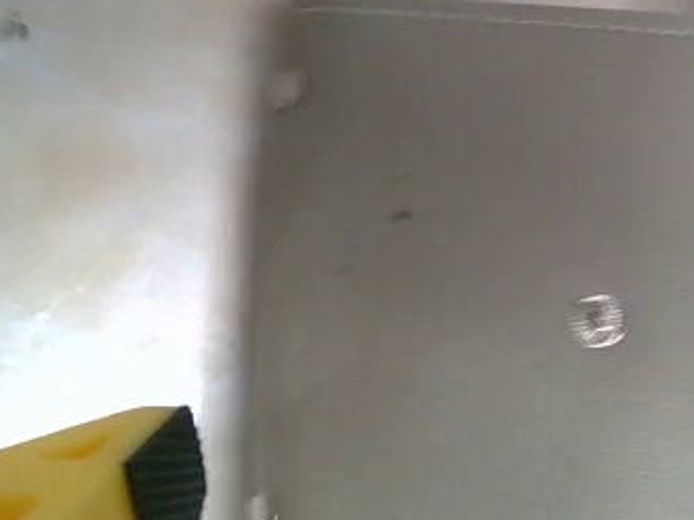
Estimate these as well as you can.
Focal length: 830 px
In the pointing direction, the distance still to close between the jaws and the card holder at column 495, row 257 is 0.045 m.
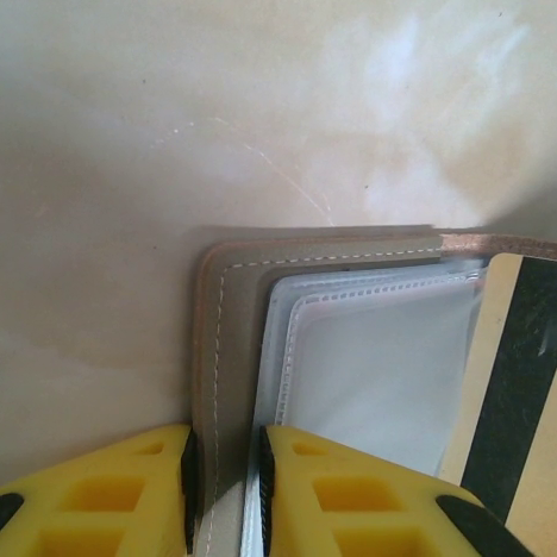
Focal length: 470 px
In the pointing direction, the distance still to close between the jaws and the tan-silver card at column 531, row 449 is 0.011 m.
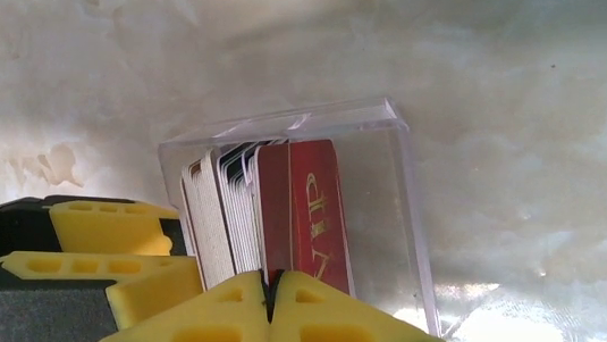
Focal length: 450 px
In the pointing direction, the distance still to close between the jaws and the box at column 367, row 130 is 0.087 m.
